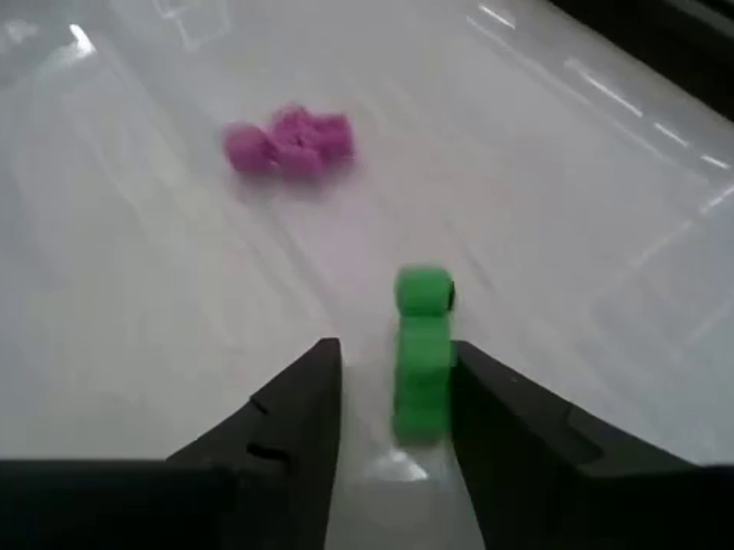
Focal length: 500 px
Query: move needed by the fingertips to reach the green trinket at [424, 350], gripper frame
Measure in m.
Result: right by 0.007, up by 0.002, forward by 0.002
